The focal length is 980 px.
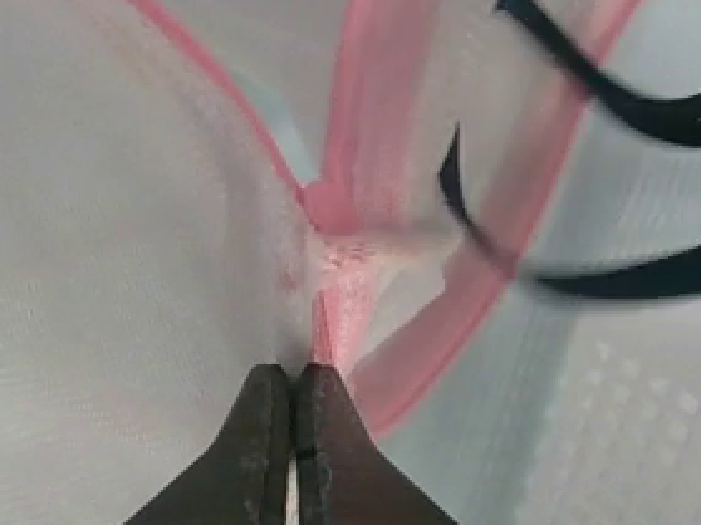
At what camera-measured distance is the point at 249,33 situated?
22.2cm

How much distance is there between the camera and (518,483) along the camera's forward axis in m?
0.408

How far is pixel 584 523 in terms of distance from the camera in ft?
1.351

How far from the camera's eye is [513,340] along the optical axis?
0.363 m

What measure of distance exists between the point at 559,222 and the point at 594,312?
0.057m

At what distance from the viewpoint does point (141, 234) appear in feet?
0.520

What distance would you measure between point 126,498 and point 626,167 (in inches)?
10.45

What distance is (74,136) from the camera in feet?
0.520

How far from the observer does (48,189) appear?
16.2cm

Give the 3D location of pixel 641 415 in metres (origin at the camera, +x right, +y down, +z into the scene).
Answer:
(0.115, 0.061, 0.392)

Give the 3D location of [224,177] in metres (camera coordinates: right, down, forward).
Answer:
(-0.020, -0.013, 0.151)

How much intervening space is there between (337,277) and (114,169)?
43 millimetres

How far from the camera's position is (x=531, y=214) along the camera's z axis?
1.130 feet

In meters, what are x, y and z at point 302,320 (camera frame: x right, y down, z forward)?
(-0.007, 0.009, 0.147)

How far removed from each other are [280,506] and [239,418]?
25 millimetres

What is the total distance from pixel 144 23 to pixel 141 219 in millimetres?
31

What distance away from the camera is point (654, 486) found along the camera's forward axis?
1.268 feet

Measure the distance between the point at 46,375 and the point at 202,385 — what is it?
3.1cm
